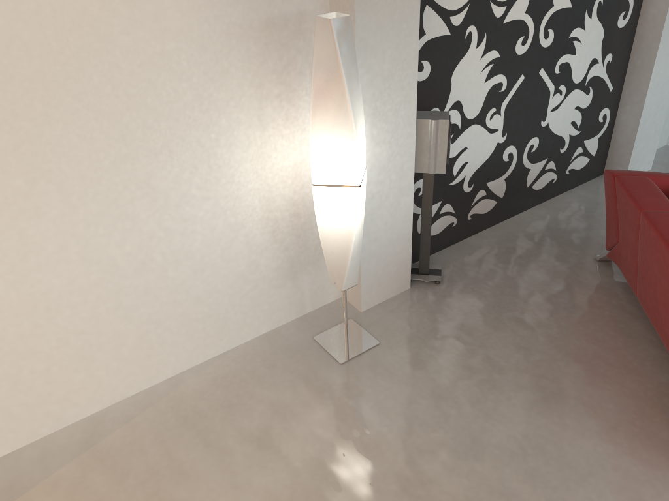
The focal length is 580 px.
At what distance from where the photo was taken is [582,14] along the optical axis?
392cm

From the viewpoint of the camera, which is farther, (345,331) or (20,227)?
(345,331)

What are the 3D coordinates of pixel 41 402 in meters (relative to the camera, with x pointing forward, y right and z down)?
(2.76, -1.40, 0.73)

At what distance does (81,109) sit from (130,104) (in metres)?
0.20

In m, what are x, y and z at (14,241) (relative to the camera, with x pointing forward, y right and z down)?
(2.38, -1.31, -0.04)

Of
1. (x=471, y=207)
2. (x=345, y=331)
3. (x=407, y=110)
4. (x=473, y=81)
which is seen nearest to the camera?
(x=407, y=110)

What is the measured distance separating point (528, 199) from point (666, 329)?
5.87 ft

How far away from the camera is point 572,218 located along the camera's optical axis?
4416mm

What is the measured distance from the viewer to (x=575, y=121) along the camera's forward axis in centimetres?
442

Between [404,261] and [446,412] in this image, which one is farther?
[404,261]

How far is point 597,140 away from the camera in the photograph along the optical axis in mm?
4725

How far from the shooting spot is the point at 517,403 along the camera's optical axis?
2.90m

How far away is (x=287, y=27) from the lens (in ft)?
8.81

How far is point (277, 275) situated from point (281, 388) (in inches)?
25.1

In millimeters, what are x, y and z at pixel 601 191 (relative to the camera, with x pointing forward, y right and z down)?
(4759, 2192, -486)

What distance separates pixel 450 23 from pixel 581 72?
1.47 metres

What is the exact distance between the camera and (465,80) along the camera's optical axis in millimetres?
3526

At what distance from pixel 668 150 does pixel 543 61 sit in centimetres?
229

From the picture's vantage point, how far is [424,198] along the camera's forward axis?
351cm

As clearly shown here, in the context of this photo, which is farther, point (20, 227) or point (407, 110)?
point (407, 110)

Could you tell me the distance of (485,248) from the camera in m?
4.11

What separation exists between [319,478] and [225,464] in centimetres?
45

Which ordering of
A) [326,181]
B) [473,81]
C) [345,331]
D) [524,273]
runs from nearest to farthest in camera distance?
[326,181] → [345,331] → [473,81] → [524,273]
